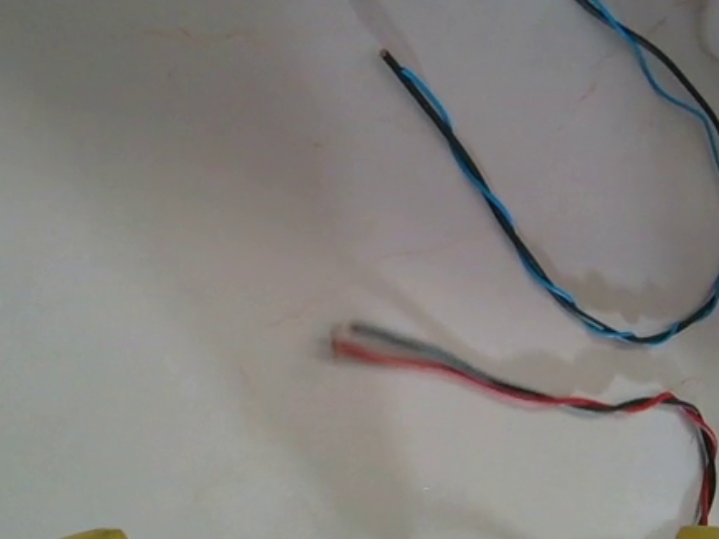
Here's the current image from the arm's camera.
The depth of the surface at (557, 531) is 27.2cm.
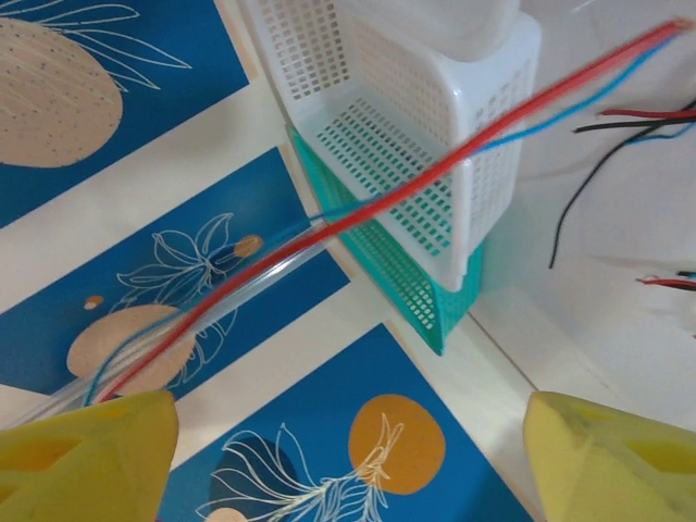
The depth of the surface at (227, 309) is 88.8cm.
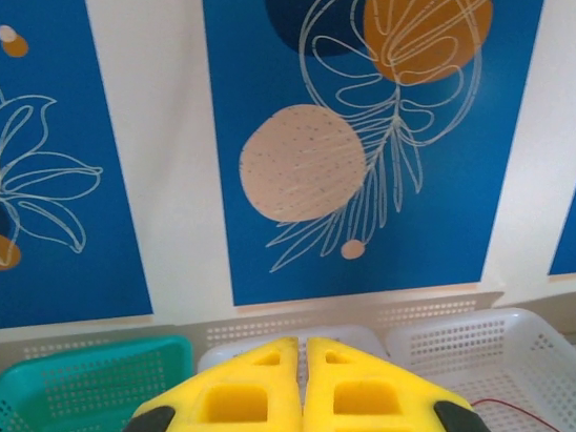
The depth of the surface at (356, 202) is 59.6cm.
